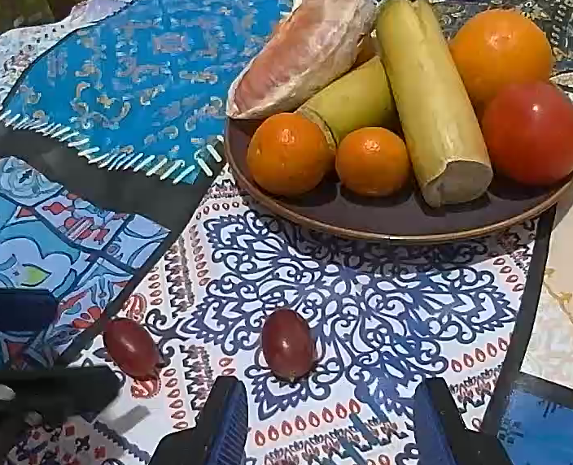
Between pixel column 181, row 369 and pixel column 125, row 95, the nearer to the camera turns out to be pixel column 181, row 369.
Along the camera's viewing axis, pixel column 238, row 111 is 27cm out.
The depth of pixel column 50, row 209 is 27cm.
Pixel column 430, row 333 appears at a camera distance of 19cm.
In this photo, of pixel column 438, row 340 and pixel column 271, row 171, the more distant one is pixel column 271, row 171.
The distance from pixel column 238, row 111 to pixel column 125, row 95 is 12cm.
The straight-line distance between pixel column 438, row 340 and pixel column 50, row 209 is 22cm.
Pixel column 181, row 369 lies at a distance from pixel column 430, row 333 of about 10cm.
